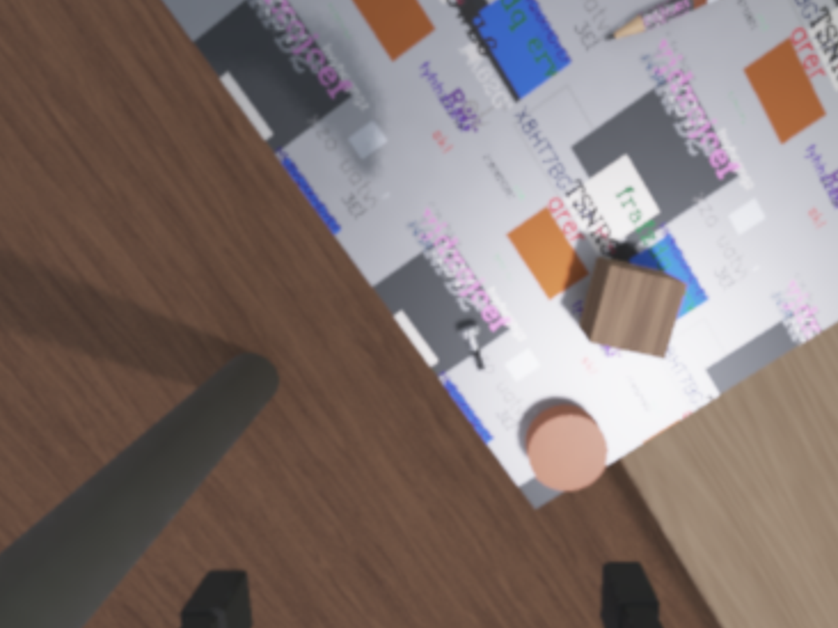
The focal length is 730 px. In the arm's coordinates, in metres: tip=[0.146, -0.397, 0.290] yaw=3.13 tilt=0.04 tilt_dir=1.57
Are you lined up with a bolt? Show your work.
Bolt: at (472, 344)
Spot straight below the gripper: (448, 337)
Error right in the picture ≈ 0.013 m
Error up in the picture ≈ -0.003 m
Picture right, in the arm's axes = (cos(yaw), sin(yaw)) = (cos(3.13), sin(3.13)) = (-1.000, 0.012)
Picture up, in the arm's axes = (-sin(yaw), cos(yaw)) = (-0.012, -1.000)
Move = error right × picture right + error up × picture up = 0.013 × (-1.000, 0.012) + (-0.003) × (-0.012, -1.000) = (-0.013, 0.003) m
New position = tip + move = (0.146, -0.397) + (-0.013, 0.003) = (0.133, -0.394) m
Distance to move = √((-0.013)² + 0.003²) = 0.013 m
Lined up (within 0.02 m)? 0.013 < 0.02, so yes
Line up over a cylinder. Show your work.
Cylinder: at (566, 448)
Spot straight below the gripper: (448, 337)
Error right in the picture ≈ 0.068 m
Error up in the picture ≈ -0.062 m
Picture right, in the arm's axes = (cos(yaw), sin(yaw)) = (cos(3.13), sin(3.13)) = (-1.000, 0.012)
Picture up, in the arm's axes = (-sin(yaw), cos(yaw)) = (-0.012, -1.000)
Move = error right × picture right + error up × picture up = 0.068 × (-1.000, 0.012) + (-0.062) × (-0.012, -1.000) = (-0.067, 0.063) m
New position = tip + move = (0.146, -0.397) + (-0.067, 0.063) = (0.079, -0.334) m
Distance to move = √((-0.067)² + 0.063²) = 0.092 m
Lined up already (within 0.02 m)? 0.092 ≥ 0.02, so no
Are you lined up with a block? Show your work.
Block: at (633, 308)
Spot straight below the gripper: (448, 337)
Error right in the picture ≈ 0.097 m
Error up in the picture ≈ 0.024 m
Picture right, in the arm's axes = (cos(yaw), sin(yaw)) = (cos(3.13), sin(3.13)) = (-1.000, 0.012)
Picture up, in the arm's axes = (-sin(yaw), cos(yaw)) = (-0.012, -1.000)
Move = error right × picture right + error up × picture up = 0.097 × (-1.000, 0.012) + 0.024 × (-0.012, -1.000) = (-0.097, -0.023) m
New position = tip + move = (0.146, -0.397) + (-0.097, -0.023) = (0.049, -0.420) m
Distance to move = √((-0.097)² + (-0.023)²) = 0.100 m
Lined up (within 0.02 m)? 0.100 ≥ 0.02, so no
